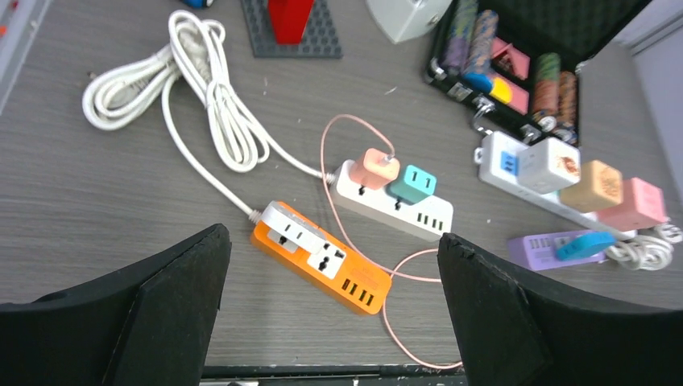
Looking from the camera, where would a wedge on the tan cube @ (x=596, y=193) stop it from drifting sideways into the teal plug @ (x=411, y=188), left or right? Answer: Left.
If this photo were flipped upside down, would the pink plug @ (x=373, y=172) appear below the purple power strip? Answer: Yes.
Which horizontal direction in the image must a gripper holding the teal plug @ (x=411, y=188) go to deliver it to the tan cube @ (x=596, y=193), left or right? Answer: Right.
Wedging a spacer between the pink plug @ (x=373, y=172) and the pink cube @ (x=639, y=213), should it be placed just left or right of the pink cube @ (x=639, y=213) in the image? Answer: Left.
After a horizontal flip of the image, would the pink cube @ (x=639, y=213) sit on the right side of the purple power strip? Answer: No.
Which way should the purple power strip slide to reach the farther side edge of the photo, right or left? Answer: Left.
